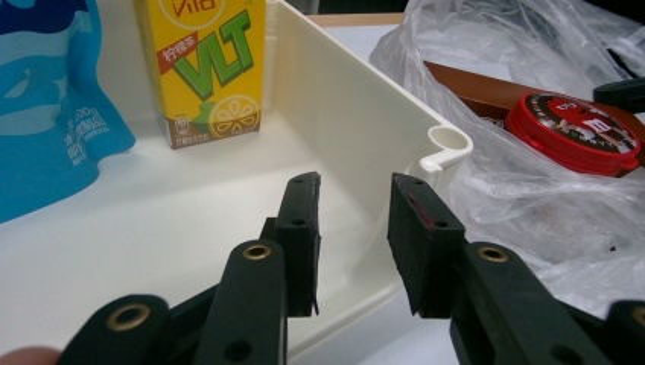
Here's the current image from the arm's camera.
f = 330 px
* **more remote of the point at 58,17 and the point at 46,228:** The point at 46,228.
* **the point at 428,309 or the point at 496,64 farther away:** The point at 496,64.
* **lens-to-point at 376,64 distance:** 0.23 m.
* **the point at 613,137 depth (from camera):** 0.17 m.
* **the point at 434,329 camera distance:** 0.16 m.
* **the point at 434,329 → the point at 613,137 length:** 0.14 m.
